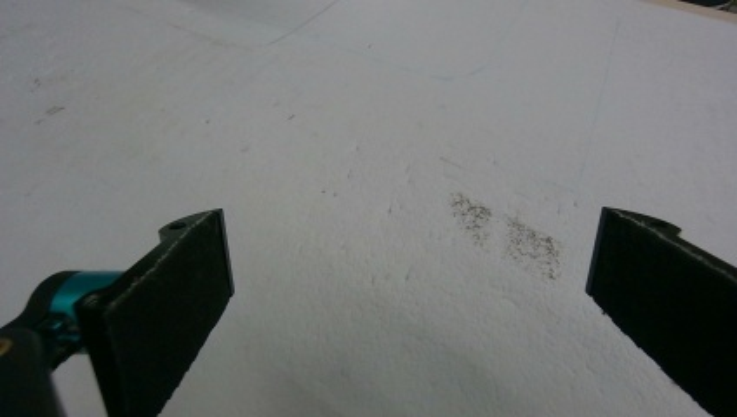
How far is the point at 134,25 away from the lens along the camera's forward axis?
258 mm

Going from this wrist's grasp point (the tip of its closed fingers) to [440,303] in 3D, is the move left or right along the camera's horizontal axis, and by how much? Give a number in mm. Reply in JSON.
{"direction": "right", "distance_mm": 18}

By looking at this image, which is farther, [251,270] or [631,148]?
[631,148]

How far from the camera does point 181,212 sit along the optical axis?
162 millimetres

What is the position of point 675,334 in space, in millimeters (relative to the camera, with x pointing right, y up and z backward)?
(59, -24, -72)

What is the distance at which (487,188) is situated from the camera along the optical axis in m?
0.177

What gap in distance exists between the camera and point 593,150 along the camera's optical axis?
0.195 meters

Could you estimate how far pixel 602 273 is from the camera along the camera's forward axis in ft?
0.296

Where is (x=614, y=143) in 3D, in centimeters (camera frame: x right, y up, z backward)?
(13.1, 3.4, -20.0)

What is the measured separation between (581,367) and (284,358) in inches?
3.99

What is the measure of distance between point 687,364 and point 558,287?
0.255 ft

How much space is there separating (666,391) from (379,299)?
0.100 meters

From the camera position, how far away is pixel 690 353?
2.75 inches

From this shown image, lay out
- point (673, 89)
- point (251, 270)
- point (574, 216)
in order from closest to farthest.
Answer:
point (251, 270), point (574, 216), point (673, 89)

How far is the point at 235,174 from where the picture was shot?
177 mm

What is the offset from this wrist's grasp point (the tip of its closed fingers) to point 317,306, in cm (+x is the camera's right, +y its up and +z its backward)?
(-2.8, -3.0, -2.6)

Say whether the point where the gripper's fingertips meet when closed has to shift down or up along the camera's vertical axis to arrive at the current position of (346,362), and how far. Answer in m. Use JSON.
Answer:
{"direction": "down", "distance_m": 0.045}

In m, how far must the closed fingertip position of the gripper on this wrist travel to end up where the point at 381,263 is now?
0.042

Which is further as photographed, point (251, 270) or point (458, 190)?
point (458, 190)

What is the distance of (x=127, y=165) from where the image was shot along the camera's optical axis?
178 millimetres

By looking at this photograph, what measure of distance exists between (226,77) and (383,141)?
106mm

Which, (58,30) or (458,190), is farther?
(58,30)

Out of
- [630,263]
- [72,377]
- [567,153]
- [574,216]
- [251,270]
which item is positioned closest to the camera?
[630,263]

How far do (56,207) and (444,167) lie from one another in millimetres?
174

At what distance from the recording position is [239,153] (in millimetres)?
185

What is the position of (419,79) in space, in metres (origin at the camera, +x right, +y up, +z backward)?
(0.031, 0.078, -0.229)

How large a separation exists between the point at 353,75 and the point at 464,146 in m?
0.084
